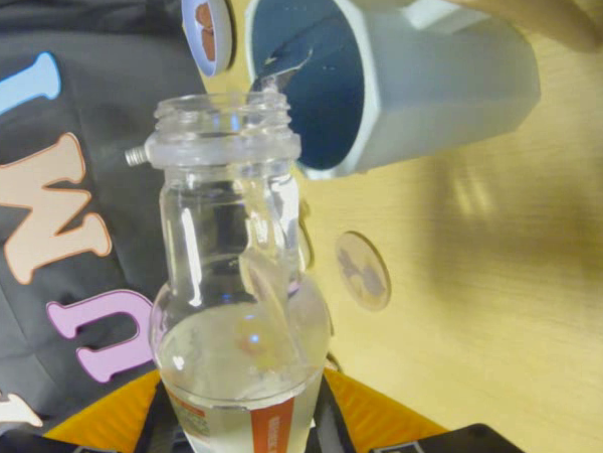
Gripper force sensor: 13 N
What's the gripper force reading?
13 N
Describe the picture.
A gripper holds a clear, open plastic bottle near a pale blue-grey cup on a light wooden surface, beside colourful letters on a black background.
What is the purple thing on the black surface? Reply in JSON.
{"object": "letter U"}
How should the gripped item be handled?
Hold it firmly but gently so that the clear plastic isn't crushed and nothing spills from its open top.
Is the point at (514, 216) nearer to the camera than the cup at (403, 67), or the other way round?
cup at (403, 67)
